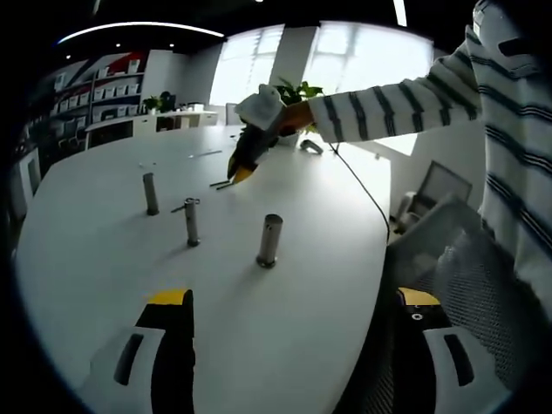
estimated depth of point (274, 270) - 21.5 centimeters
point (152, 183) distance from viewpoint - 23.6 centimeters
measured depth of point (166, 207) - 27.8 centimeters
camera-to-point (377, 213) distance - 40.6 centimeters
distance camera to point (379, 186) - 62.4 centimeters
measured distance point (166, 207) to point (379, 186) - 68.5 centimeters
